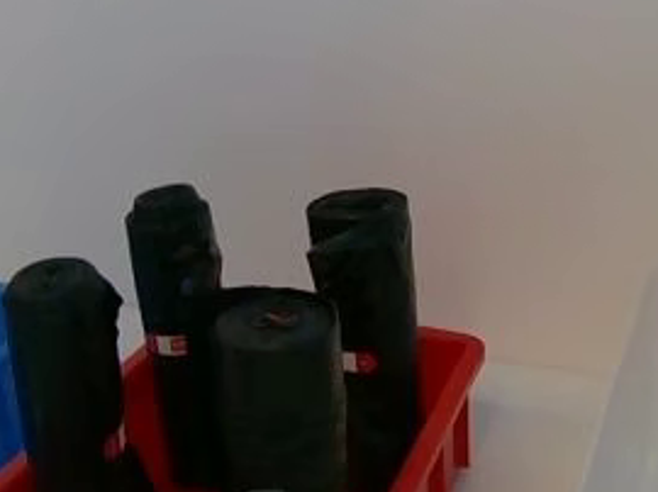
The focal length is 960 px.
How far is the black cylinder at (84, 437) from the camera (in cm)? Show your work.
True size ≈ 3.7 cm
Edge pixels: (27, 448), (123, 430)
Size in pixels = √((123 - 27)² + (448 - 430)²) = 98 px
Distance from the camera = focal length × true size / size in pixels = 960 × 3.7 / 98 = 36.2 cm
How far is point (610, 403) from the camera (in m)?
0.379
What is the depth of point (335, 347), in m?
0.343
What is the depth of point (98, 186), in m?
0.666
